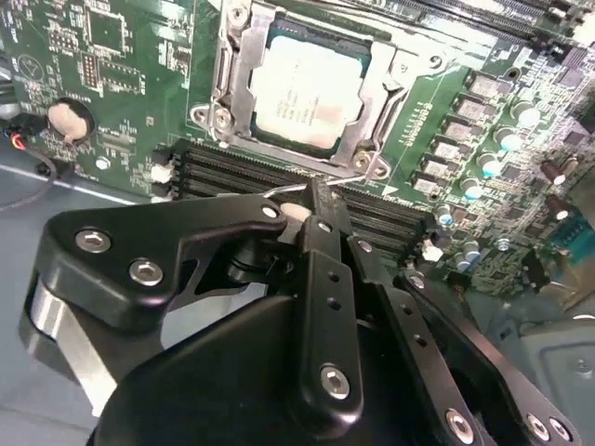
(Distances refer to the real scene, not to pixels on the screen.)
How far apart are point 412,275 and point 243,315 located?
6.6 cm

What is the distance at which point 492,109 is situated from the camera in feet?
0.53

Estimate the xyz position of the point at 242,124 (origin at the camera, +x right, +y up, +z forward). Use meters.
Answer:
(-0.026, 0.046, 0.176)

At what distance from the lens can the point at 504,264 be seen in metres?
0.22

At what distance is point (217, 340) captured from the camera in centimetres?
6.9

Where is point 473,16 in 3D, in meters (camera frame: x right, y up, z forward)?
(0.068, 0.079, 0.140)

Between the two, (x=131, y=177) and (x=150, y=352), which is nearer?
(x=150, y=352)

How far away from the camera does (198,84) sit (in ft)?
0.57

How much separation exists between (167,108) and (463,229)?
0.17 meters

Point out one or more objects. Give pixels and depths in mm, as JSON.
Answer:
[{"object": "cpu", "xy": [303, 88], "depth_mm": 160}, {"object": "socket", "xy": [232, 79], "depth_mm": 163}]

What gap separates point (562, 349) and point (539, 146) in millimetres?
96

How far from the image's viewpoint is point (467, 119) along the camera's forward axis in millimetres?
166

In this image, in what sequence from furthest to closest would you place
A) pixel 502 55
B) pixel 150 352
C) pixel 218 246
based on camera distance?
pixel 502 55 > pixel 218 246 > pixel 150 352

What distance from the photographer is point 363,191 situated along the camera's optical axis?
0.658 ft

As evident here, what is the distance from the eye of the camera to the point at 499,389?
85 millimetres

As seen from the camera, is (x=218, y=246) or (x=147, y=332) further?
(x=218, y=246)

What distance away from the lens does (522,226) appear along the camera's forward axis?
20.0cm

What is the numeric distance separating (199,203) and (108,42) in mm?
119
